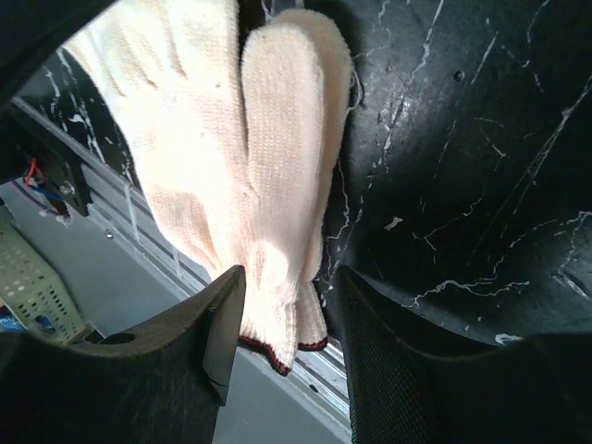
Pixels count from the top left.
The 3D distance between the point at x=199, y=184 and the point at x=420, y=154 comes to 10.4 cm.
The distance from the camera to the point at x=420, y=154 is 10.9 cm.
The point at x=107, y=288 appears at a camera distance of 45.8 cm.
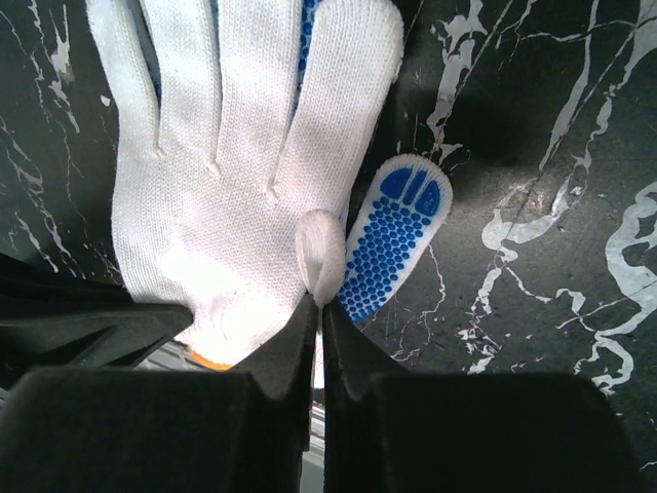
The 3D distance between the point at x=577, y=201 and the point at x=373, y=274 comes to 8.3 cm.
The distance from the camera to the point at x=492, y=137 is 13.0 cm.
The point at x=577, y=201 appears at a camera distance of 13.1 cm.
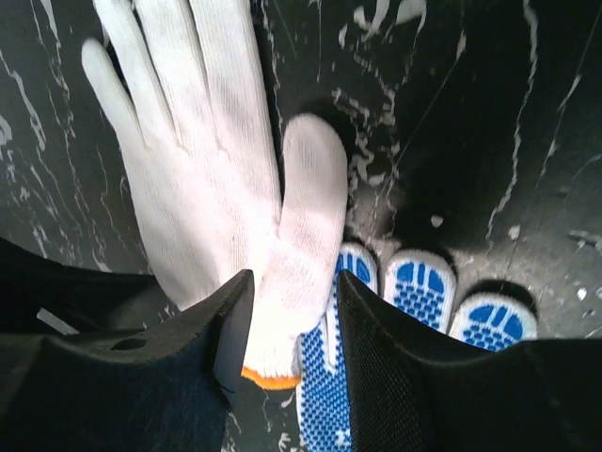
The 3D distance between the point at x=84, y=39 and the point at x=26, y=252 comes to 13.5 cm.
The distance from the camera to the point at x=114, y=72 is 18.8 cm.
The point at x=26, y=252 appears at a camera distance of 23.1 cm.
